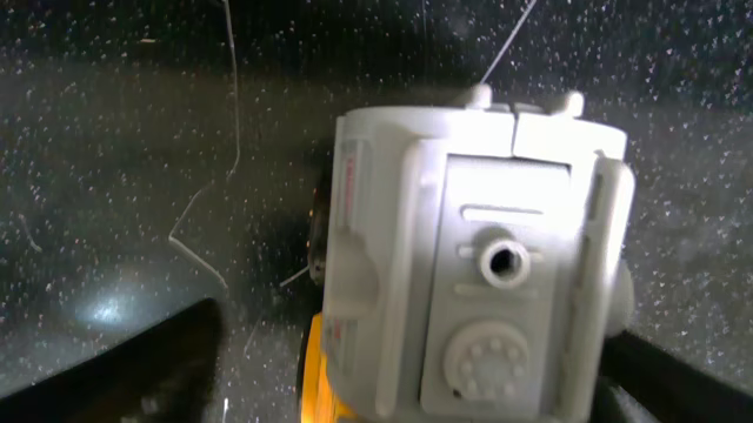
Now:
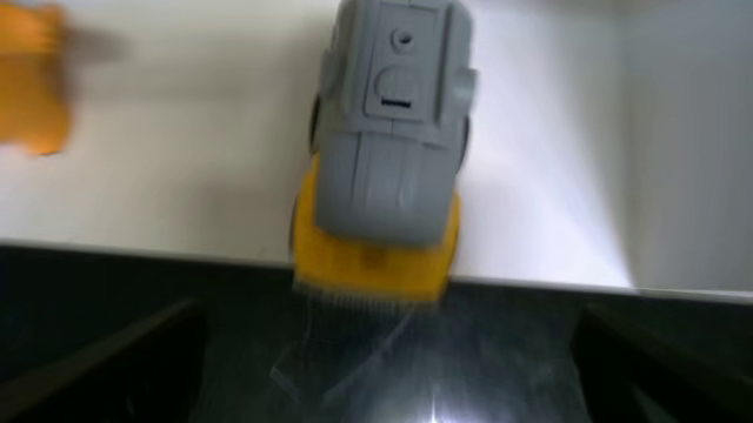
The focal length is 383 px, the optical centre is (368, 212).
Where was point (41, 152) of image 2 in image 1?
out of view
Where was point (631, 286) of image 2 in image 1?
out of view
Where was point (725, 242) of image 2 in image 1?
out of view
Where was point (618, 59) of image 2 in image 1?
out of view
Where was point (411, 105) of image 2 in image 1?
moved
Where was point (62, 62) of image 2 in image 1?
out of view
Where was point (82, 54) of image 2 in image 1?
out of view
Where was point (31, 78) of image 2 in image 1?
out of view
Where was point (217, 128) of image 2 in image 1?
out of view
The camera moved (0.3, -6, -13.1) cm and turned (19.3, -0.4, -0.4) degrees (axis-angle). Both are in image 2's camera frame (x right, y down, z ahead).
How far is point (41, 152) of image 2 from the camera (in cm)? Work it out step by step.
Match in image 1: out of view, so can't triangulate
Depth by eye ≈ 16.5 cm
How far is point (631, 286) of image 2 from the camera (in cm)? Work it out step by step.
Match in image 1: out of view, so can't triangulate
Depth by eye ≈ 17.0 cm
